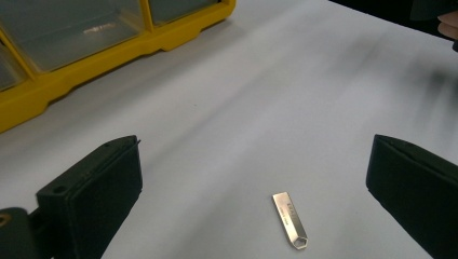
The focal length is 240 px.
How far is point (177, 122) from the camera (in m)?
0.212
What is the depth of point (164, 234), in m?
0.152
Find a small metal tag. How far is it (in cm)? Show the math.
Location: (290, 219)
Edges: (282, 224), (298, 217)
Apparent span = sqrt((298 - 282)^2 + (224 - 217)^2) = 17 px
Actual span: about 1.2 cm
Depth = focal length * actual span / apparent span = 240 * 1.2 / 17 = 16.9 cm
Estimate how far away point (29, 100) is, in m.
0.193
